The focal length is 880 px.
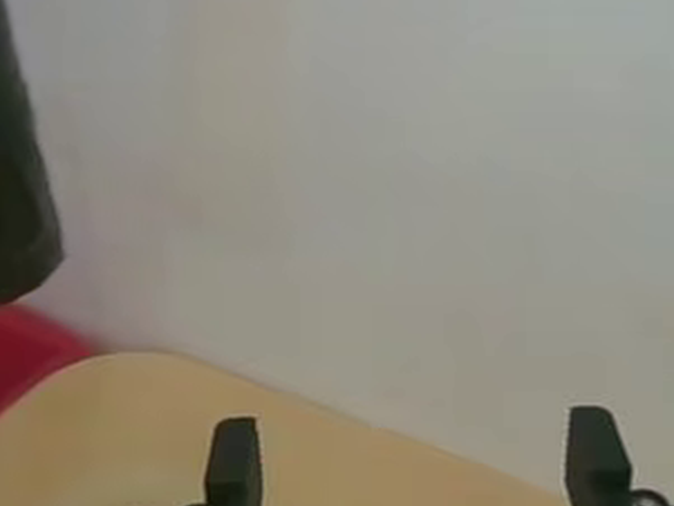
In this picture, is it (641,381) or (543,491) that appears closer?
(641,381)

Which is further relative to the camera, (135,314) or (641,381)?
(135,314)

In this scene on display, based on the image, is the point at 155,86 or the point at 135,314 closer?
the point at 155,86

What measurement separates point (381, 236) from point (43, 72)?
17.4cm

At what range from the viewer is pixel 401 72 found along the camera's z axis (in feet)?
1.10

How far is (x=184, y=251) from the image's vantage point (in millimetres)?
425

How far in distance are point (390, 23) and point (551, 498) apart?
0.713ft

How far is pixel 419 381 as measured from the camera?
0.40 meters

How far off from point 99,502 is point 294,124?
0.22 m

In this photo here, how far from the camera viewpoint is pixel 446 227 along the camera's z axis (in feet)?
1.18

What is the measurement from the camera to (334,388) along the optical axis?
423mm

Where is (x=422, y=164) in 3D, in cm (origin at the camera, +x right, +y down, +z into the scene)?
(3.4, -3.5, 35.0)

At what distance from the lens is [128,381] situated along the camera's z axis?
0.43 m

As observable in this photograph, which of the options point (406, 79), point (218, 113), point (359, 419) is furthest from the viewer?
point (359, 419)

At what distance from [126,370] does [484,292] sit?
7.15 inches

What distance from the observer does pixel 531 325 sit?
361 mm

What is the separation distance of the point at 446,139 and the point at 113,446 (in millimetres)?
238

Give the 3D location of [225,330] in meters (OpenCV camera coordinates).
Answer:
(-0.054, 0.038, 0.437)

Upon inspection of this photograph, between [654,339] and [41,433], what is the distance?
27.3 centimetres

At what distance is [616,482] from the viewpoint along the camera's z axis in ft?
0.51

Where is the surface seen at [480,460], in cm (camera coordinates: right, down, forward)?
(6.6, 9.5, 40.1)

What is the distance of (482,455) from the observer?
0.40 m

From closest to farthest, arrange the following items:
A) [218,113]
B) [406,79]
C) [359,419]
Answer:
1. [406,79]
2. [218,113]
3. [359,419]
